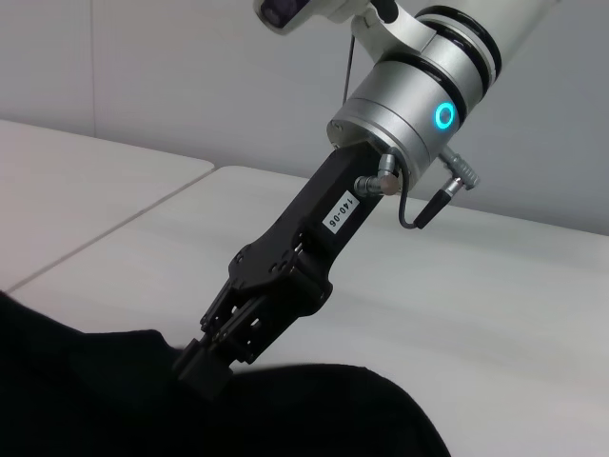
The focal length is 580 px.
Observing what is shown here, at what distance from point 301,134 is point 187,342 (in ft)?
1.552

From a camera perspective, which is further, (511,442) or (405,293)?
(405,293)

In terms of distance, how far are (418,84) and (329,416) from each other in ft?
0.656

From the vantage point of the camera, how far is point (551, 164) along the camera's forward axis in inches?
30.17

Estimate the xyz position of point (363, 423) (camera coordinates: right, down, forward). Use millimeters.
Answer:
(39, 113, 343)

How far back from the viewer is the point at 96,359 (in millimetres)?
379

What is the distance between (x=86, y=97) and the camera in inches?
34.73

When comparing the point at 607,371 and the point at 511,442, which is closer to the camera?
the point at 511,442

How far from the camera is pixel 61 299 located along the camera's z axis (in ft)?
1.510

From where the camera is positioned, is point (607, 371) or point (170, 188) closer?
point (607, 371)

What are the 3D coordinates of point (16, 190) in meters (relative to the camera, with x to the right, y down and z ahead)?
(-0.315, -0.046, 0.655)

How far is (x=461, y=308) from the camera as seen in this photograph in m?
0.516

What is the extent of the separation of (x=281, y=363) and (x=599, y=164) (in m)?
0.553

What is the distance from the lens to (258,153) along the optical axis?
2.819 ft

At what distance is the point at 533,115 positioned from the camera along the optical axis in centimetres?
75.1

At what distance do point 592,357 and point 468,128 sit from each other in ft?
1.288

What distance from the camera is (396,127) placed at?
32.4 centimetres
